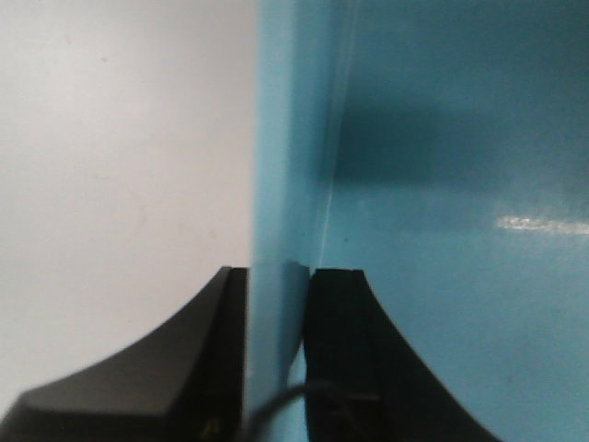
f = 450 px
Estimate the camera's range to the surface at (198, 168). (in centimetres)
19.8

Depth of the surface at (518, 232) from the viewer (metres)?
0.165

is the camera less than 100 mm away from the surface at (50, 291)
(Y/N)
N

